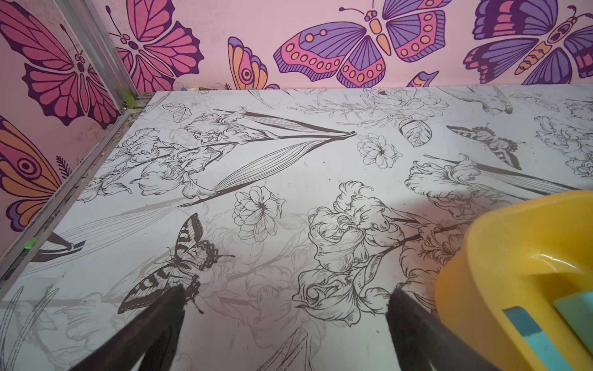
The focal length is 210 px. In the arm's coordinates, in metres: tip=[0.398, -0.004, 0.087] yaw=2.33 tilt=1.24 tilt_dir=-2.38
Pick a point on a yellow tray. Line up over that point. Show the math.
Yellow tray: at (523, 260)
Going straight down, the gripper lands at: (291, 337)
Offset right in the picture ≈ 0.202 m
Offset up in the picture ≈ 0.049 m
Picture right, in the arm's axes = (cos(yaw), sin(yaw)) = (cos(2.33), sin(2.33)) = (-0.688, 0.725)
Picture up, in the arm's axes = (-sin(yaw), cos(yaw)) = (-0.725, -0.688)
Move = offset right · picture right + offset up · picture up = 0.202 · (-0.688, 0.725) + 0.049 · (-0.725, -0.688) = (-0.175, 0.113) m
New position = tip + move = (0.398, -0.004) + (-0.175, 0.113) = (0.223, 0.109) m
Distance to move = √((-0.175)² + 0.113²) = 0.208 m
Already lined up (within 0.02 m)? 0.208 ≥ 0.02, so no
